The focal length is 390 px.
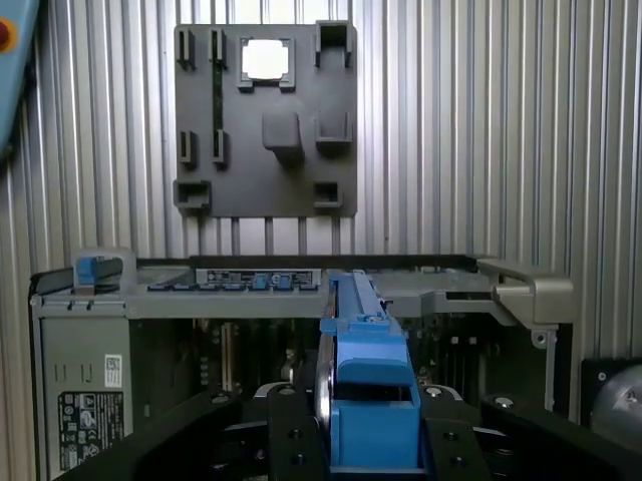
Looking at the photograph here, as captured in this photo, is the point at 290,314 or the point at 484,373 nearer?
the point at 290,314

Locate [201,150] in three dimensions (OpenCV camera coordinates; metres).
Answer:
(-0.139, -0.105, 0.446)

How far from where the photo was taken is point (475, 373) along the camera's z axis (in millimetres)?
456

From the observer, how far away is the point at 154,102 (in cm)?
45.0

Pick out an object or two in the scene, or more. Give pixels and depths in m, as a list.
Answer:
- disk (363, 372): 0.096 m

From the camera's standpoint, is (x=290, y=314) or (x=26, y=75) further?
(x=26, y=75)

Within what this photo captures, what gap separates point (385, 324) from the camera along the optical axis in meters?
0.112

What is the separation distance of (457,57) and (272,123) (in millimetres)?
271

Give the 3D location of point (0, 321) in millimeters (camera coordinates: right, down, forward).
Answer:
(-381, 93, 460)

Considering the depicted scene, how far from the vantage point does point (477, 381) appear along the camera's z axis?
1.494 feet

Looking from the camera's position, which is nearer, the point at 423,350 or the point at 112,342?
the point at 112,342

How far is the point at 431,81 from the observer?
0.455 metres

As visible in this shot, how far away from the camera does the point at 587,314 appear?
47.5cm

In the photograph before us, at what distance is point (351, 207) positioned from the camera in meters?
0.457

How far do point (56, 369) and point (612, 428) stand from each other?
577 millimetres

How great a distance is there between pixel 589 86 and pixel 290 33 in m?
0.356

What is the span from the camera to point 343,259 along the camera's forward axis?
0.448m

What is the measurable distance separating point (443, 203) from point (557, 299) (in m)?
0.189
